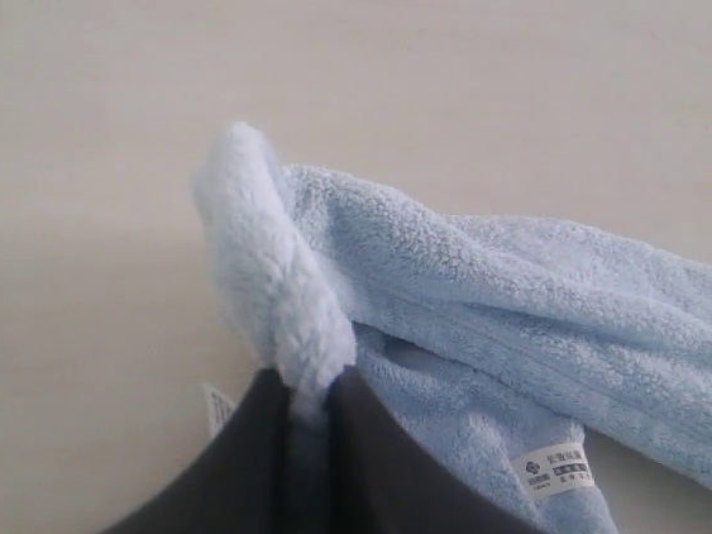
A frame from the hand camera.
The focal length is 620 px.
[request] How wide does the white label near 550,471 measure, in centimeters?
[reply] Around 2.0 centimeters, I'd say.
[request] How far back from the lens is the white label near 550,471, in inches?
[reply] 10.6 inches.
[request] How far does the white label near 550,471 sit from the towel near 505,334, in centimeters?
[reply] Straight line: 6.1 centimeters.
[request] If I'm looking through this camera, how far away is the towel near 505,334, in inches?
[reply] Depth: 11.2 inches.
